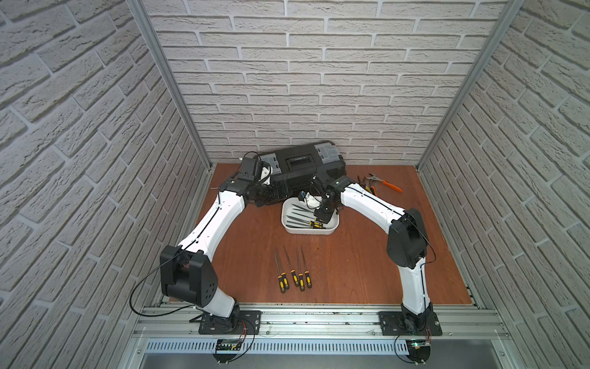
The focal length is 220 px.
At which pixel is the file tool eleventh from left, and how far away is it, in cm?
(314, 226), 97.0 cm
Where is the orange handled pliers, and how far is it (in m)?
(372, 178), 1.166 m
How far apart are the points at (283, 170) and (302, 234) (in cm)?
29.0
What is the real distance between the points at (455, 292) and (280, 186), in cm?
75.2
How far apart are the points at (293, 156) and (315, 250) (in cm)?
42.6
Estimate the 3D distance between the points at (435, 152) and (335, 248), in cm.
73.0
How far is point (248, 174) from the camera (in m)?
0.65
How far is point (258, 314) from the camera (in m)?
0.76
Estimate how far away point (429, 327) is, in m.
0.75
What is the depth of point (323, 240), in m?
0.95
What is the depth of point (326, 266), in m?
0.88
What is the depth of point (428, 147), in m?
1.15
